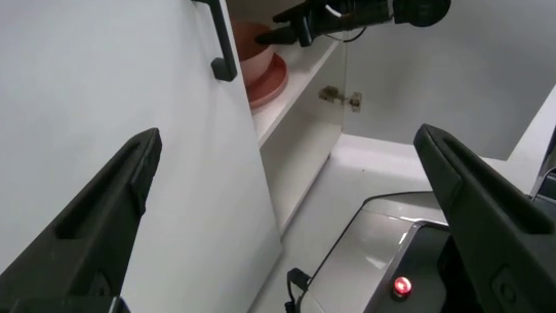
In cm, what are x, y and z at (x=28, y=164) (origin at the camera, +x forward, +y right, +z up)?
(19.0, -14.6, -0.5)

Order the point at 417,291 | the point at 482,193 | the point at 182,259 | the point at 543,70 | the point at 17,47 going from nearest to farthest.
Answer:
the point at 482,193 → the point at 17,47 → the point at 182,259 → the point at 417,291 → the point at 543,70

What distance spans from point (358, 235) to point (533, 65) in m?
0.453

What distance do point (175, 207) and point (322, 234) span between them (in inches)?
21.81

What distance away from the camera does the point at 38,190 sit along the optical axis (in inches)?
7.88

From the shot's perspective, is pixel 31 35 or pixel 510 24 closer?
pixel 31 35

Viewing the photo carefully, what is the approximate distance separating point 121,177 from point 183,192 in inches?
9.16

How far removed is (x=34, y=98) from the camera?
183 mm

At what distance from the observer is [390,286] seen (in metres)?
0.515

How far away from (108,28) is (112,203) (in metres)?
0.166

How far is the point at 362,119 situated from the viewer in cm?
83.6

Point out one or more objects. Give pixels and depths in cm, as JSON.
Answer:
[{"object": "black handle", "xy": [222, 31], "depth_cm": 29.7}]

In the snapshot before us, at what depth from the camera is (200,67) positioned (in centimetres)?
30.2

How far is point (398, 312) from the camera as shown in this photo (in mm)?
491

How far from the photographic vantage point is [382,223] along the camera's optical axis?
584 millimetres

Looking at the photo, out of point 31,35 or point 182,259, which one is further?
point 182,259

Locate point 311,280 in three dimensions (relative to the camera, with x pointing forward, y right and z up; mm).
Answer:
(543, 53, -201)

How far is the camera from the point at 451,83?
27.60 inches
